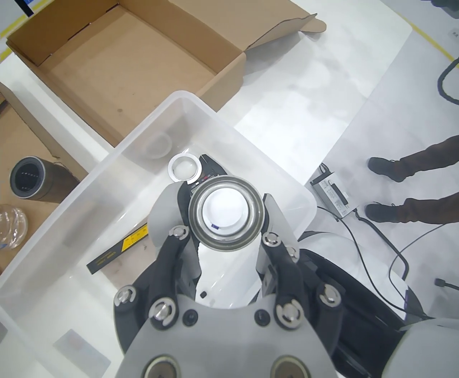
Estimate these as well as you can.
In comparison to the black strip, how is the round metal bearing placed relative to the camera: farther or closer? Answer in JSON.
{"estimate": "closer"}
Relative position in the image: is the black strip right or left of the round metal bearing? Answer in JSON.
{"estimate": "left"}
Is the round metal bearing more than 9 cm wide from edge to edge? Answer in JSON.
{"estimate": false}
